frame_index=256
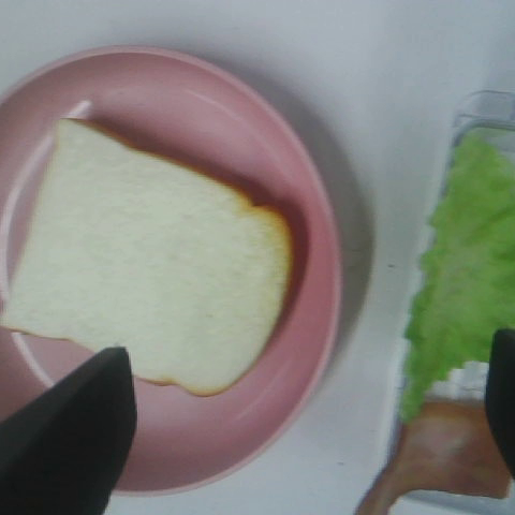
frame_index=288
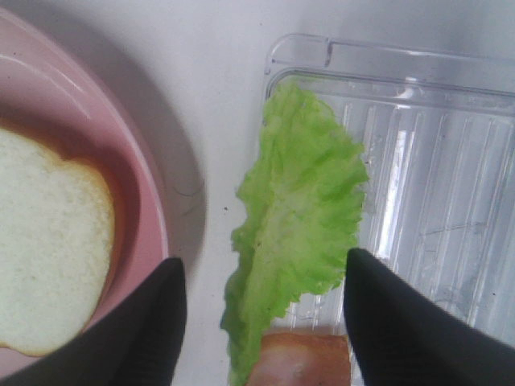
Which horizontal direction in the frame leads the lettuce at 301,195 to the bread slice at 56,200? left
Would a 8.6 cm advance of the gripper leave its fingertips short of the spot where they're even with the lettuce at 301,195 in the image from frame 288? no
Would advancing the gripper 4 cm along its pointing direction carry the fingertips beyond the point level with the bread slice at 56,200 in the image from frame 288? no
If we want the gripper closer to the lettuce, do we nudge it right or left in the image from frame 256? right
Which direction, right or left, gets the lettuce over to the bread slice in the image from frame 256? left
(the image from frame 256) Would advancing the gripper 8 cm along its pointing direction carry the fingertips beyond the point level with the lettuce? no
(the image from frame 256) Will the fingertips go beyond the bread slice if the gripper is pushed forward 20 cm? yes
